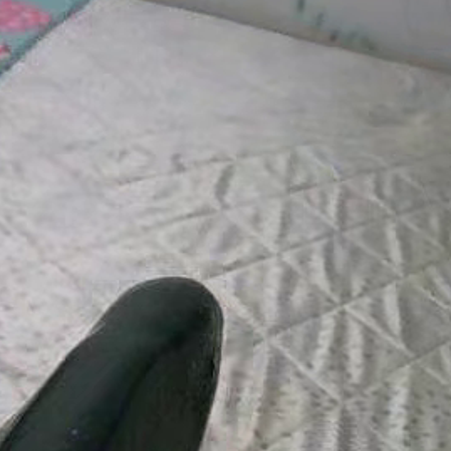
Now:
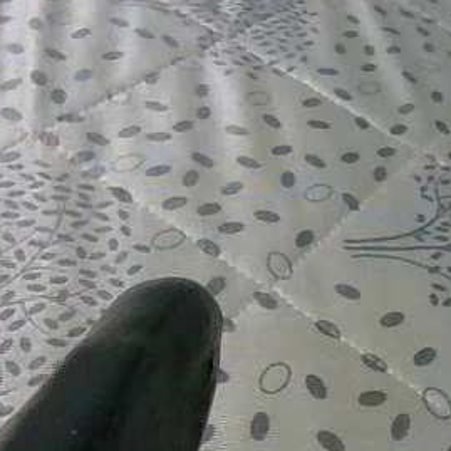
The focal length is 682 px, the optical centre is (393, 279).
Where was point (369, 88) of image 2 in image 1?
out of view
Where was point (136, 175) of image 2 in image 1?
out of view
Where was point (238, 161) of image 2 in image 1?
out of view
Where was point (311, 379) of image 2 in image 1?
out of view
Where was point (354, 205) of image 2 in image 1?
out of view
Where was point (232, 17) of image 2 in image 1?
out of view
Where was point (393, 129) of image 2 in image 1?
out of view
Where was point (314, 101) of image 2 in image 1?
out of view
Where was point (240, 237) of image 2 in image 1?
out of view
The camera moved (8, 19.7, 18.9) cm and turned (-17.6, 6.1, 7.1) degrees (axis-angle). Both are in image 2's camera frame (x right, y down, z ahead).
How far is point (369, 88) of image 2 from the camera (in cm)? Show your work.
In image 1: out of view, so can't triangulate
Estimated depth ≈ 30.1 cm
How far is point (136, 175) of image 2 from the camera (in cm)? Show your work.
In image 1: out of view, so can't triangulate
Estimated depth ≈ 23.8 cm
